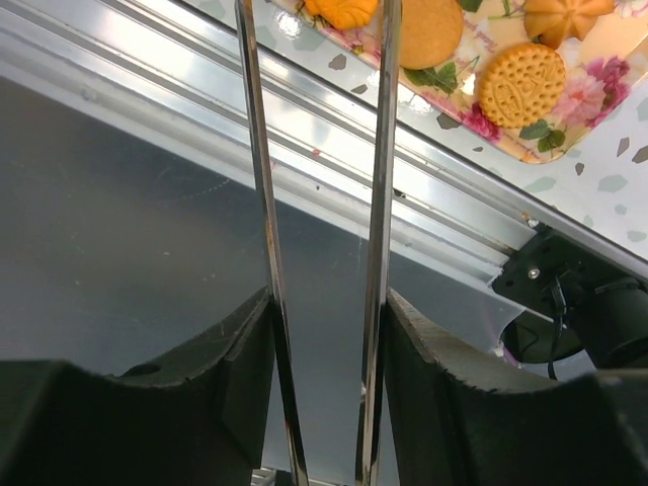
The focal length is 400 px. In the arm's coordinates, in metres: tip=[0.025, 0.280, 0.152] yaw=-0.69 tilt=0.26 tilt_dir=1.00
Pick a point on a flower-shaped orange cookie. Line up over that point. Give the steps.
Flower-shaped orange cookie: pixel (351, 15)
Where the gripper would land: (337, 148)
Error right in the picture ≈ 0.008 m
Error up in the picture ≈ 0.082 m
Picture right, in the arm's axes = (cos(yaw), sin(yaw)) = (cos(-0.69), sin(-0.69)) = (0.771, -0.637)
Picture up, in the arm's axes = (-sin(yaw), cos(yaw)) = (0.637, 0.771)
Move = error right × picture right + error up × picture up = 0.008 × (0.771, -0.637) + 0.082 × (0.637, 0.771) = (0.058, 0.058) m
Target = tip + move = (0.025, 0.280) + (0.058, 0.058) = (0.083, 0.338) m
Length of the move = √(0.058² + 0.058²) = 0.082 m
Lined up before the move (within 0.02 m)? 0.082 ≥ 0.02, so no
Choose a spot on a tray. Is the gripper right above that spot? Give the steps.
Tray: pixel (605, 65)
Where the gripper would land: (337, 148)
Error right in the picture ≈ 0.158 m
Error up in the picture ≈ 0.055 m
Picture right, in the arm's axes = (cos(yaw), sin(yaw)) = (cos(-0.69), sin(-0.69)) = (0.771, -0.637)
Picture up, in the arm's axes = (-sin(yaw), cos(yaw)) = (0.637, 0.771)
Move = error right × picture right + error up × picture up = 0.158 × (0.771, -0.637) + 0.055 × (0.637, 0.771) = (0.157, -0.058) m
Target = tip + move = (0.025, 0.280) + (0.157, -0.058) = (0.182, 0.222) m
Length of the move = √(0.157² + (-0.058)²) = 0.167 m
Lined up (within 0.02 m)? 0.167 ≥ 0.02, so no
